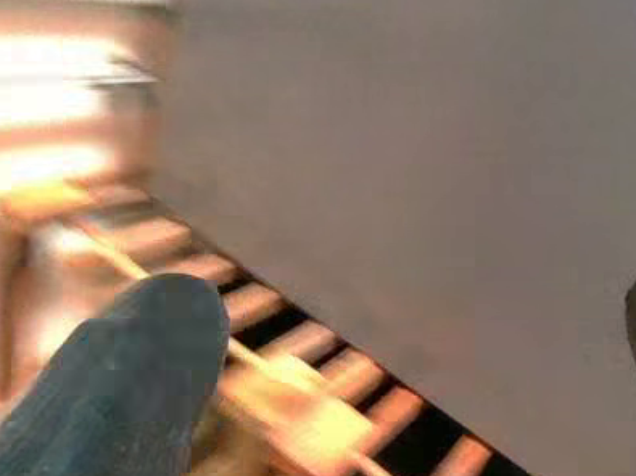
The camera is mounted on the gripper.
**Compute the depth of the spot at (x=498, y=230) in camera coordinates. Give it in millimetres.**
314 millimetres

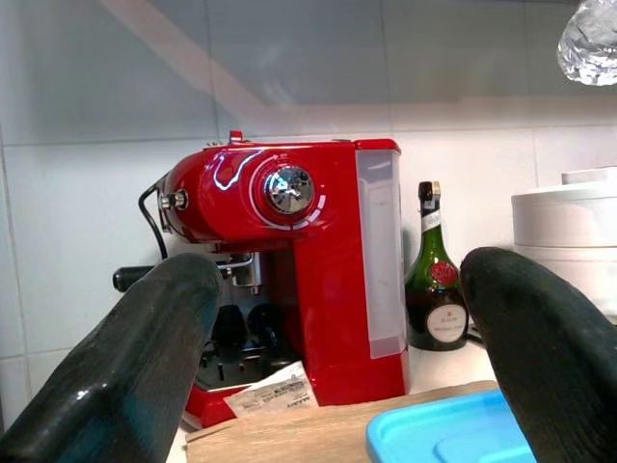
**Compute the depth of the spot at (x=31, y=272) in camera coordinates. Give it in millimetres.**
514 millimetres

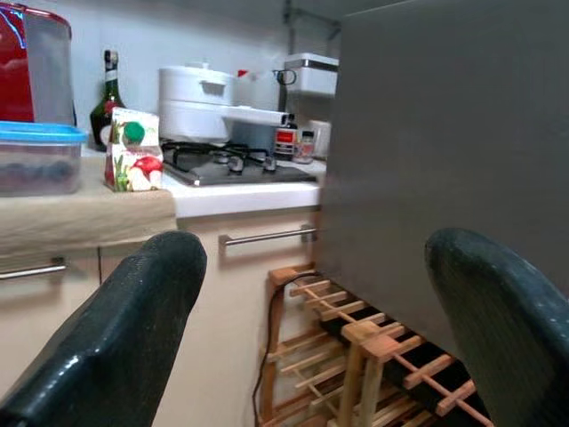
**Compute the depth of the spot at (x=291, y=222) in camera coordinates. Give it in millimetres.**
742 millimetres

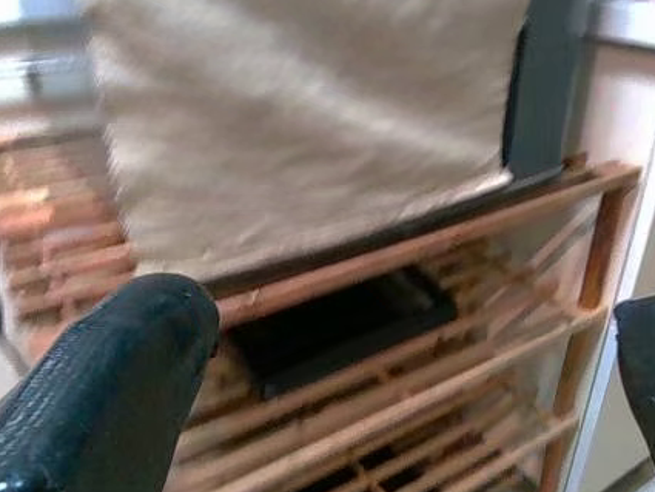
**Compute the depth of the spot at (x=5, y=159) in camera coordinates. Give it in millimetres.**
691 millimetres

